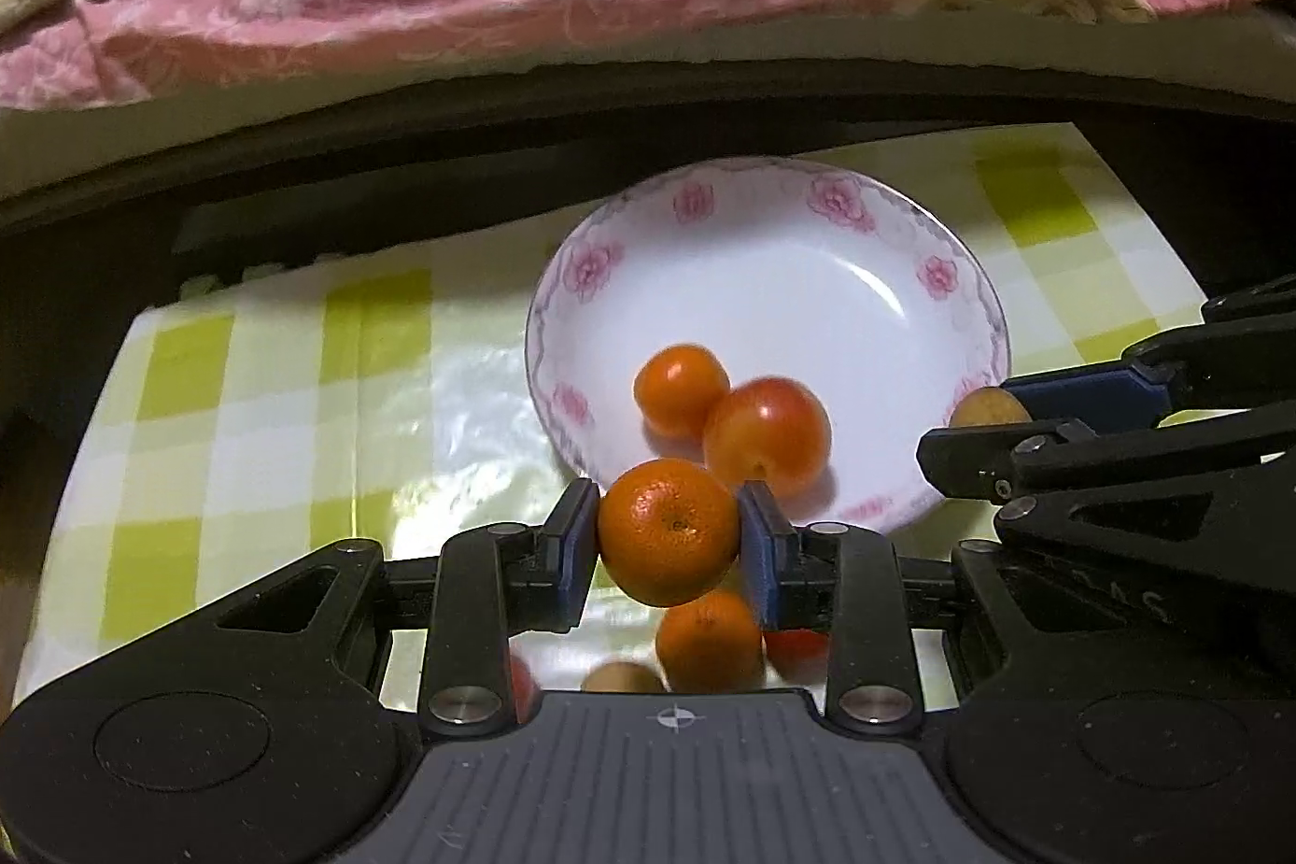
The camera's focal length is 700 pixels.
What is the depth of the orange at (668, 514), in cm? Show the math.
True size ≈ 3.2 cm
Edge pixels: (668, 458), (668, 608)
Size in pixels = 608 - 458 = 150 px
Depth = focal length · true size / size in pixels = 700 · 3.2 / 150 = 14.9 cm
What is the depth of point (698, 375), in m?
0.25
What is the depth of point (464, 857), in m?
0.04
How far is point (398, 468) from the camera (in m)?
0.27
